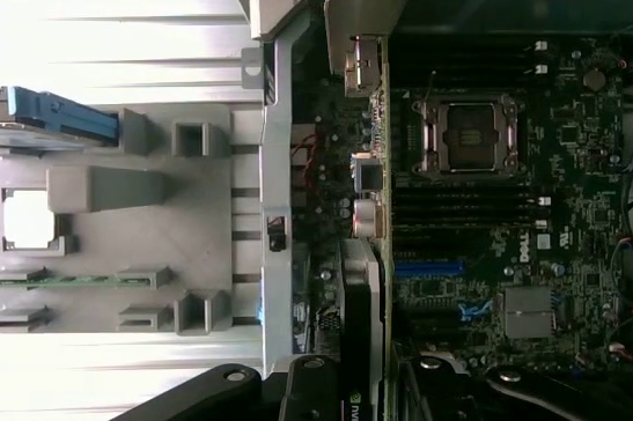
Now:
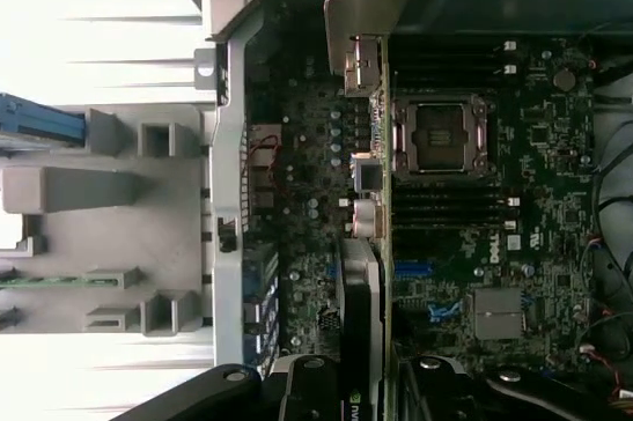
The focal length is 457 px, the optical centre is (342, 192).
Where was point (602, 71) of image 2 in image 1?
[631, 70]
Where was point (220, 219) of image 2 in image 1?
[267, 218]
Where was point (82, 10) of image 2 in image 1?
[113, 11]
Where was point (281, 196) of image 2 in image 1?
[315, 195]
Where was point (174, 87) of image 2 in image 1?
[207, 86]
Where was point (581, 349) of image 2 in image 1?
[611, 348]
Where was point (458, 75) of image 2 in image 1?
[489, 75]
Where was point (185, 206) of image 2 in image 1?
[215, 205]
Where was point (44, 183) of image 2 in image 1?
[90, 182]
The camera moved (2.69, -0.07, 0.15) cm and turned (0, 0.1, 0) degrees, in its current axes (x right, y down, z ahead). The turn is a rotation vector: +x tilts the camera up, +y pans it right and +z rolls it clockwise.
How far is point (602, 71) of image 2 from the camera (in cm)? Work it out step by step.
Same point in image 1: (631, 70)
Lens distortion: small
Corrected for the turn = (631, 70) rotated by (0, -0.1, 0) degrees = (630, 70)
Parallax in x = 630 - 602 = 28 px
Pixels from centre = 630 - 342 = 288 px
Depth = (focal length × move right - pixels from centre × move ahead) / parallax = (457 × 2.69 - 288 × 0.15) / 28 = (1229.33 - 43.2) / 28 = 1186.13 / 28 = 42.4 cm
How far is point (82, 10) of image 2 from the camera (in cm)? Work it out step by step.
Same point in image 1: (113, 11)
Lens distortion: small
Corrected for the turn = (113, 11) rotated by (0, -0.1, 0) degrees = (112, 11)
Parallax in x = 112 - 82 = 30 px
Pixels from centre = 112 - 342 = -230 px
Depth = (focal length × move right - pixels from centre × move ahead) / parallax = (457 × 2.69 - (-230) × 0.15) / 30 = (1229.33 - (-34.5)) / 30 = 1263.83 / 30 = 42.1 cm
